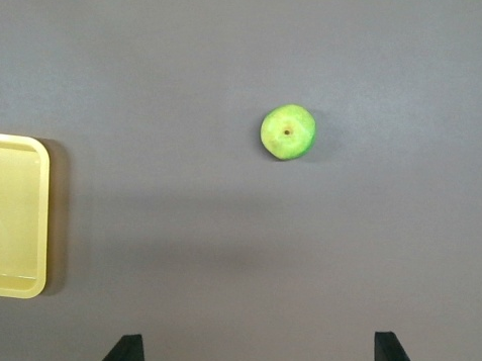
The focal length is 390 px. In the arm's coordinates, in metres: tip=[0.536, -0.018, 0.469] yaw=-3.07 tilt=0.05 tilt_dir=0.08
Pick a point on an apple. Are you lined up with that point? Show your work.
Apple: pixel (288, 132)
Where the gripper would land: (290, 200)
Offset right in the image ≈ 0.000 m
Offset up in the image ≈ 0.104 m
Image right, in the arm's axes = (cos(yaw), sin(yaw)) = (cos(-3.07), sin(-3.07)) = (-0.997, -0.072)
Image up, in the arm's axes = (-sin(yaw), cos(yaw)) = (0.072, -0.997)
Move = offset right × image right + offset up × image up = 0.000 × (-0.997, -0.072) + 0.104 × (0.072, -0.997) = (0.007, -0.104) m
Goal = tip + move = (0.536, -0.018) + (0.007, -0.104) = (0.543, -0.122) m
Distance to move = √(0.007² + (-0.104)²) = 0.104 m
Lined up (within 0.02 m)? 0.104 ≥ 0.02, so no
